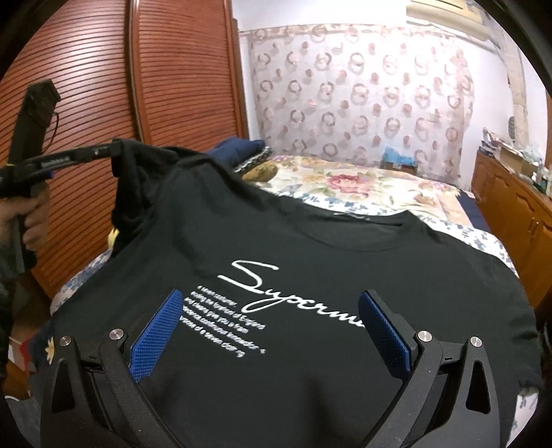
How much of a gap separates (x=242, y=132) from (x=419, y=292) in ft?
4.515

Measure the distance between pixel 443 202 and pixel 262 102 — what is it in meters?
1.929

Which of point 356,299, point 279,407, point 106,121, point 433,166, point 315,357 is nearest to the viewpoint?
point 279,407

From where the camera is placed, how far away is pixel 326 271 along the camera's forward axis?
229 millimetres

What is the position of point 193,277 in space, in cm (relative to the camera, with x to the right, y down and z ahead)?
(-9.0, 5.6, 23.1)

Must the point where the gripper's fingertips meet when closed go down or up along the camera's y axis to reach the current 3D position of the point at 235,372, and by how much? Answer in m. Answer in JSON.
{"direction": "down", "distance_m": 0.078}

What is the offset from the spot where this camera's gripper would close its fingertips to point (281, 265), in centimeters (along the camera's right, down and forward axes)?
(1.1, 0.6, 11.4)

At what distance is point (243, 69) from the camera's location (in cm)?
181.5

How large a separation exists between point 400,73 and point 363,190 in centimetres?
137.8

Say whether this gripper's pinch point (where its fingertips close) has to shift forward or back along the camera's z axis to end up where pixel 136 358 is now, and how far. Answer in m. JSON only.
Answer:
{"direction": "back", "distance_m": 0.074}

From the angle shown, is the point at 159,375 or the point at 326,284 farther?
the point at 326,284

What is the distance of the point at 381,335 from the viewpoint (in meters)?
0.077

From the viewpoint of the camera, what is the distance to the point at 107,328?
0.164 metres

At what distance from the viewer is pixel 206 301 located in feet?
0.666

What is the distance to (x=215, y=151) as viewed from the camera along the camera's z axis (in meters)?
0.379

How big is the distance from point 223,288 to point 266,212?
6.25 inches

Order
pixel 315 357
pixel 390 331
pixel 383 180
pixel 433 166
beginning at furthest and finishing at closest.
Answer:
pixel 433 166 > pixel 383 180 > pixel 315 357 > pixel 390 331

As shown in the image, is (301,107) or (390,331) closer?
(390,331)

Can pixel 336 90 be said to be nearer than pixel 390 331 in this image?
No

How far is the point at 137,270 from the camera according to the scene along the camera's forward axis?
23.2 centimetres

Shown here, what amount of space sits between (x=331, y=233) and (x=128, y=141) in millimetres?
284

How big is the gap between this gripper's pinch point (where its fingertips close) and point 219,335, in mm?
86

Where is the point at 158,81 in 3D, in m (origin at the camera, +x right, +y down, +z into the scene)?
(-0.479, -0.634, 0.657)

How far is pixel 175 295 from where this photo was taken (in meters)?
0.097

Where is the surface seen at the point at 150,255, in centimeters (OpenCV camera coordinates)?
(-15.6, 3.5, 24.3)

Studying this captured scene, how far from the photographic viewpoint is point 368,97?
1524 millimetres

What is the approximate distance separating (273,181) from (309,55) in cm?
146.9
